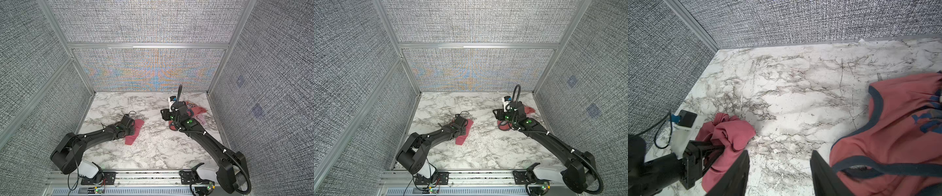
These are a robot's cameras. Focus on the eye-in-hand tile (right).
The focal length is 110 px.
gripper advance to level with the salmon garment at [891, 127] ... 9.5cm
